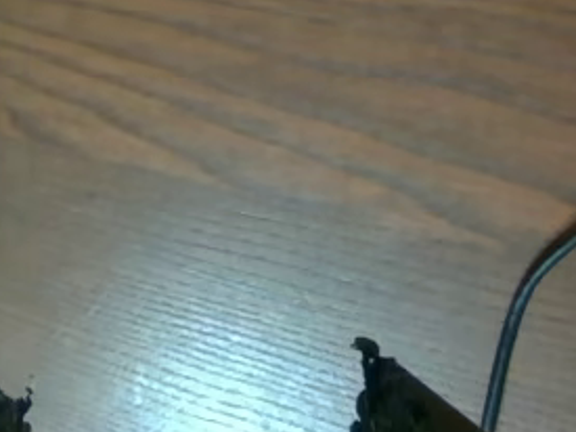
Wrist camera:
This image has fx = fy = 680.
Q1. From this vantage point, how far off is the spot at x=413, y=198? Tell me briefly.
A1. Measured from the camera, the spot at x=413, y=198 is 259 millimeters away.

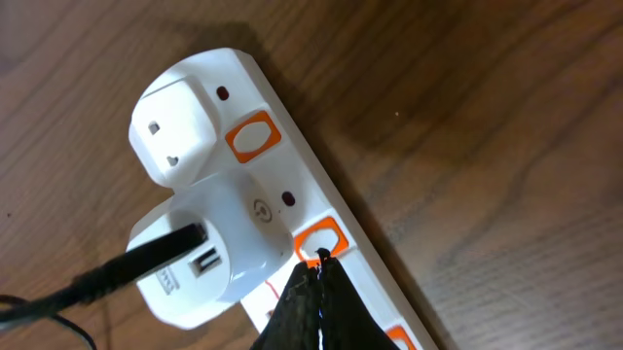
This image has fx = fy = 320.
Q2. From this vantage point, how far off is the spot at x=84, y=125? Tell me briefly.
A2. Measured from the camera, the spot at x=84, y=125 is 209 millimeters away.

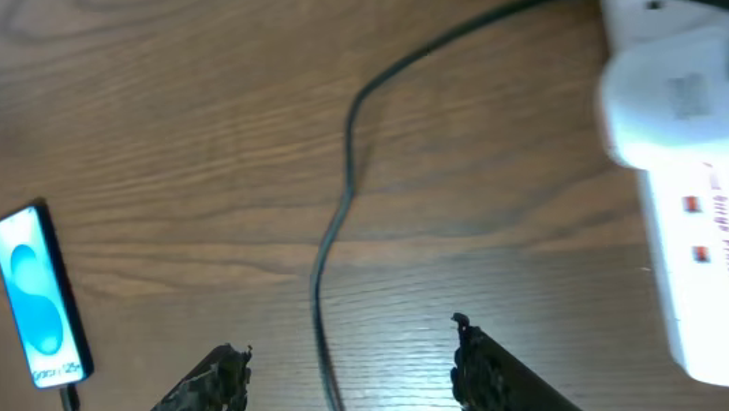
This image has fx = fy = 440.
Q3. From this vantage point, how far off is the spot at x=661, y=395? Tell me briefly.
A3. Measured from the camera, the spot at x=661, y=395 is 232 millimeters away.

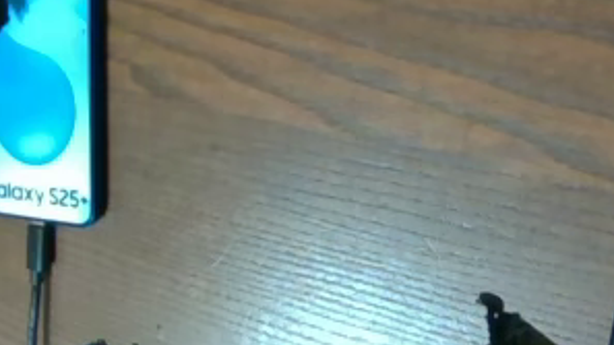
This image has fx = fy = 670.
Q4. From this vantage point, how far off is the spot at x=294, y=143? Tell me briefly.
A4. Measured from the camera, the spot at x=294, y=143 is 281 millimeters away.

